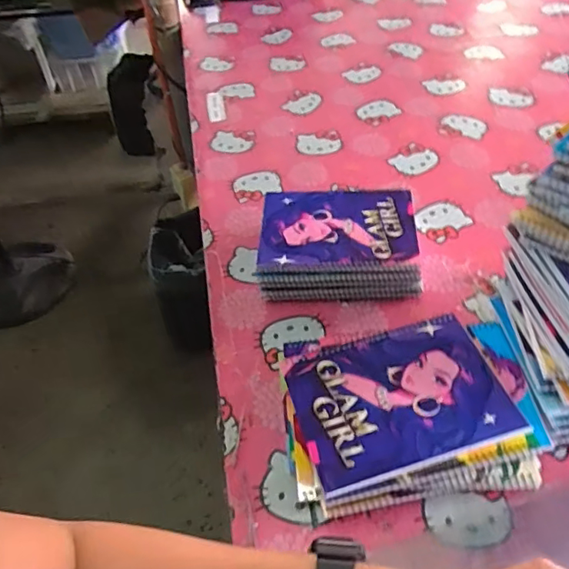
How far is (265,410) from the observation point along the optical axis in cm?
59.7

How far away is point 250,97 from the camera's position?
1100 millimetres

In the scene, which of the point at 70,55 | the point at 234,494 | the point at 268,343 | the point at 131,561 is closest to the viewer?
the point at 131,561

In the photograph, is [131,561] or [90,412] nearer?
[131,561]

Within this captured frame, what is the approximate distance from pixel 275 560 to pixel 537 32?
1.22m

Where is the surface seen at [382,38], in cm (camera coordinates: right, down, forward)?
(21.5, -53.8, 120.8)

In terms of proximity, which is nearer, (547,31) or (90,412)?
(547,31)

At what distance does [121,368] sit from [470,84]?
124.3 centimetres

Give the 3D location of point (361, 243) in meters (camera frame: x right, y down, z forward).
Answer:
(0.093, -0.050, 0.673)

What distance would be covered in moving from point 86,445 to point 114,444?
0.09 m

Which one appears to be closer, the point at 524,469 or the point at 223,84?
the point at 524,469

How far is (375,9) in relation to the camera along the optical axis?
4.388ft

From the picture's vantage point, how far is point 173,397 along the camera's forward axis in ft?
5.27

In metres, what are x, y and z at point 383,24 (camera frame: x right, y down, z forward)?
(0.224, -0.589, 1.251)

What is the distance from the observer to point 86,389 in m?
1.69

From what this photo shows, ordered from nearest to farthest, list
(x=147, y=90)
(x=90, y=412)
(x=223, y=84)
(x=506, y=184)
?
(x=506, y=184) < (x=223, y=84) < (x=90, y=412) < (x=147, y=90)

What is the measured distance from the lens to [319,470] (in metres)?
0.48

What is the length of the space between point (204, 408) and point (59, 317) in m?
0.61

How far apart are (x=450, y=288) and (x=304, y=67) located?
0.66m

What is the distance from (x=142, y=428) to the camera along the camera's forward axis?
5.207 ft

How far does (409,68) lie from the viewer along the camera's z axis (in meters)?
1.13

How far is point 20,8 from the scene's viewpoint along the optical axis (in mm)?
2354

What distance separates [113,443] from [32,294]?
0.64m
